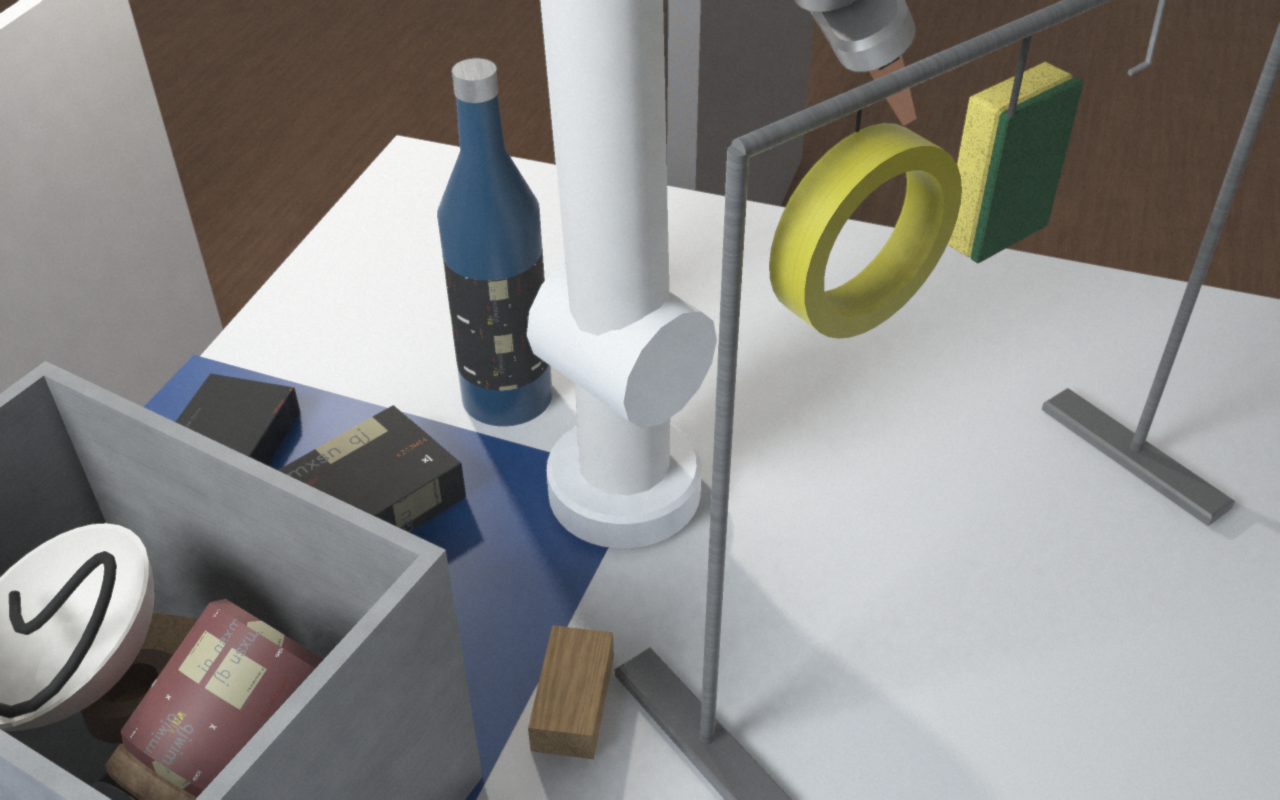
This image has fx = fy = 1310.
Query: Can you tell how far the sponge @ (x=1013, y=160) is from the camera? Use a full sentence.
Result: The sponge @ (x=1013, y=160) is at a depth of 67.7 centimeters.
Query: Can you tell how far the bottle @ (x=491, y=261) is from the camera? Use a full sentence.
Result: The bottle @ (x=491, y=261) is at a depth of 95.4 centimeters.
Query: Can you tell how far the bowl @ (x=67, y=626) is from the camera? Use a full sentence.
Result: The bowl @ (x=67, y=626) is at a depth of 76.6 centimeters.
Query: Can you tell how far the point at (x=574, y=468) is from the camera? Use a full sentence.
Result: The point at (x=574, y=468) is at a depth of 98.3 centimeters.
Query: Can you tell how far the point at (x=239, y=114) is from the camera? Use a full sentence.
Result: The point at (x=239, y=114) is at a depth of 320.1 centimeters.
Query: Can you tell how far the point at (x=1183, y=488) is from the camera? Use a full sentence.
Result: The point at (x=1183, y=488) is at a depth of 99.7 centimeters.
